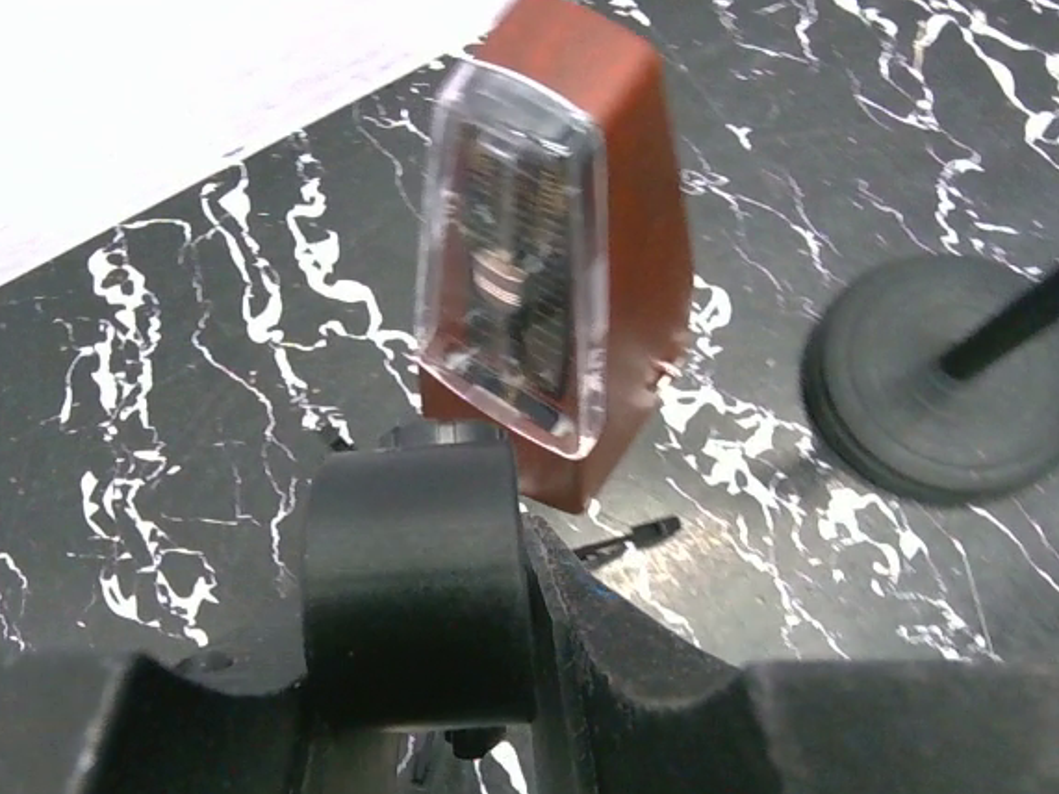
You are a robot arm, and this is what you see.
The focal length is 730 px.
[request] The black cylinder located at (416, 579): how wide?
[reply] 2.9 cm
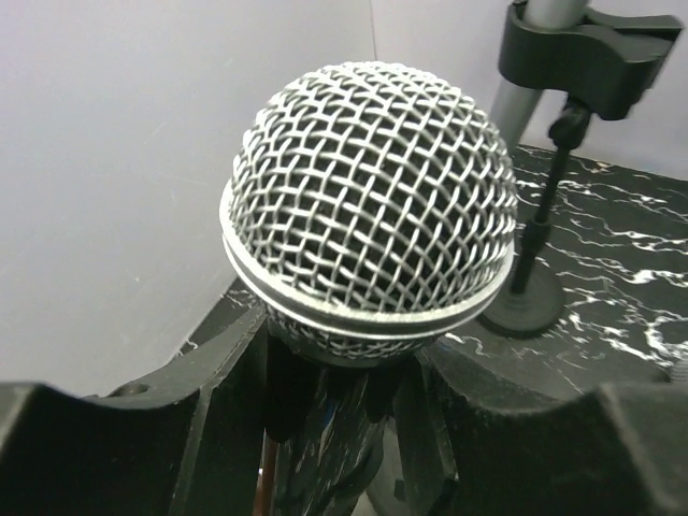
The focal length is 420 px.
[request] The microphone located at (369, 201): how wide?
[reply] 5.9 cm
